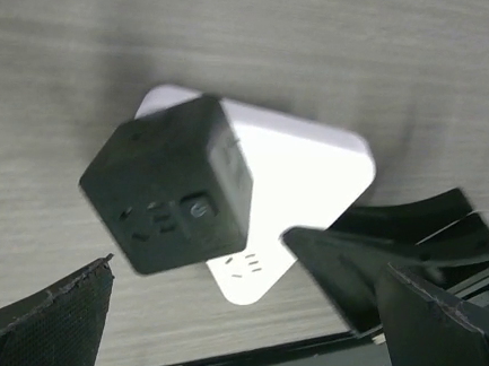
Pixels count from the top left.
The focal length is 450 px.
The forward offset of the black cube-shaped plug at <167, 183> from the gripper's fingertips along the approach axis is 4.6cm.
The forward offset of the white socket block at <310, 166> from the gripper's fingertips along the approach axis is 9.5cm.
The left/right displacement of the white socket block at <310, 166> relative to the tool tip is 3.3cm right.
For alignment with the black cube-shaped plug at <167, 183>, the direction of travel is left.
